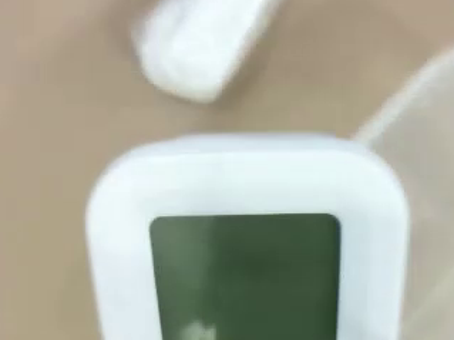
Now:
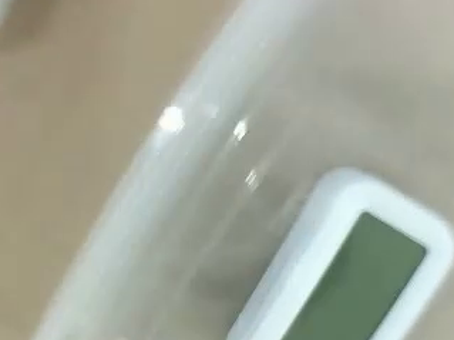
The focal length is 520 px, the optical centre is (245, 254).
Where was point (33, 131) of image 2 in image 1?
hidden
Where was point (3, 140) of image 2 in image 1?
hidden
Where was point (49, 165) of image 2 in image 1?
hidden
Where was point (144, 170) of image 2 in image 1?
hidden
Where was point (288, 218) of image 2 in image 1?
hidden
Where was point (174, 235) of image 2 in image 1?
hidden
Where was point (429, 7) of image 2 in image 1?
[453, 124]
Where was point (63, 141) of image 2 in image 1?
hidden
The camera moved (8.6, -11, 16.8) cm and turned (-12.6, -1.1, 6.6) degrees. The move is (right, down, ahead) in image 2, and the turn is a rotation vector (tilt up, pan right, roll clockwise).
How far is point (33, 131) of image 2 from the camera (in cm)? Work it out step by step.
Match in image 1: hidden, so can't triangulate
Estimated depth: about 26.9 cm
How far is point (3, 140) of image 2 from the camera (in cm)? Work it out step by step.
Match in image 1: hidden, so can't triangulate
Estimated depth: about 27.0 cm
